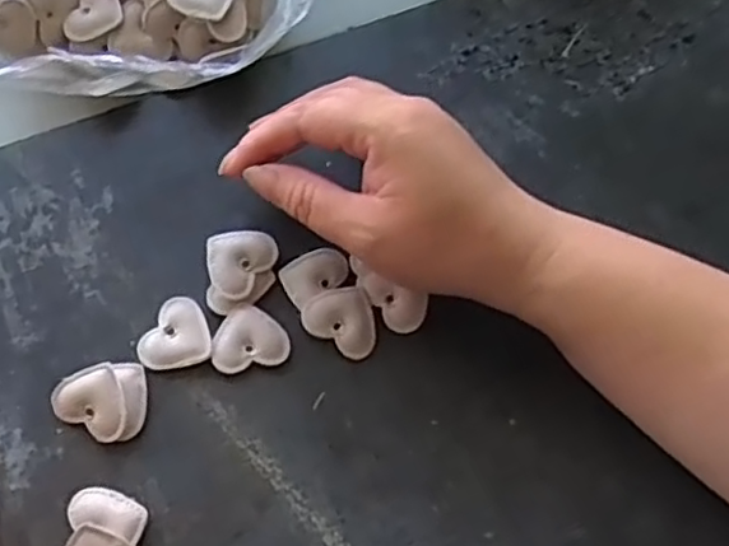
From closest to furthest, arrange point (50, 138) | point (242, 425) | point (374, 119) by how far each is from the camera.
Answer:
point (374, 119) < point (242, 425) < point (50, 138)

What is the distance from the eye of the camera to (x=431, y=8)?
437 mm

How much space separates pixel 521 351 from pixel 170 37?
0.229m

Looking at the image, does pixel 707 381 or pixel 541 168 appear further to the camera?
pixel 541 168

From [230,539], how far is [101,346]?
99mm

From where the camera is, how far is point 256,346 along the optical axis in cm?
36.0

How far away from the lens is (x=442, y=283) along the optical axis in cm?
33.3

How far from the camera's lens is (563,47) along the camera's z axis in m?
0.433

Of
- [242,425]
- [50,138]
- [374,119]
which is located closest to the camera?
[374,119]

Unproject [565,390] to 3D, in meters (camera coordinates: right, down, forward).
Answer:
(0.085, 0.050, 0.366)

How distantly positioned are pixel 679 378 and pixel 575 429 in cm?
5.3

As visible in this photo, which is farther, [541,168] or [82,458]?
[541,168]

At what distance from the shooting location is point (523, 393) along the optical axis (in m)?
0.367

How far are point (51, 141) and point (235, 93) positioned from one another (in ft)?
0.315

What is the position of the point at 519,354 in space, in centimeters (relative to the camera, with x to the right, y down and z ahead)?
(6.7, 3.6, 37.2)

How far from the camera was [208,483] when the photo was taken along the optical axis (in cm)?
34.1

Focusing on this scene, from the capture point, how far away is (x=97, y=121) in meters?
0.398

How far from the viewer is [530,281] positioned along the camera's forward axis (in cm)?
32.6

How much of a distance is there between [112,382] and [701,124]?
310 millimetres

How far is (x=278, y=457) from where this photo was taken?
34.8 centimetres

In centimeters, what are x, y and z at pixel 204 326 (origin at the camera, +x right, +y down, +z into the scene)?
(-7.1, 2.4, 35.9)

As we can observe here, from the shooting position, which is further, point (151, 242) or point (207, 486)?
point (151, 242)

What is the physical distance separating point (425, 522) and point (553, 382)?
0.270 ft
